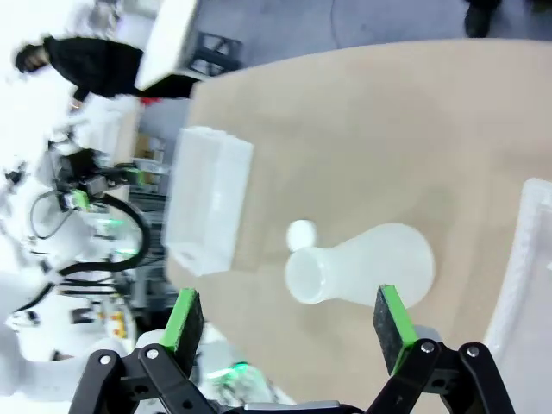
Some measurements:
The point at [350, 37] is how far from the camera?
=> 1519 mm
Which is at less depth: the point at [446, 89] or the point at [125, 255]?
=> the point at [446, 89]
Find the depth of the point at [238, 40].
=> 2333 mm
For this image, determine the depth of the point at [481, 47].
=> 281 mm
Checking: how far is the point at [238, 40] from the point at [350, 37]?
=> 1196 mm
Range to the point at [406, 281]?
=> 298 mm
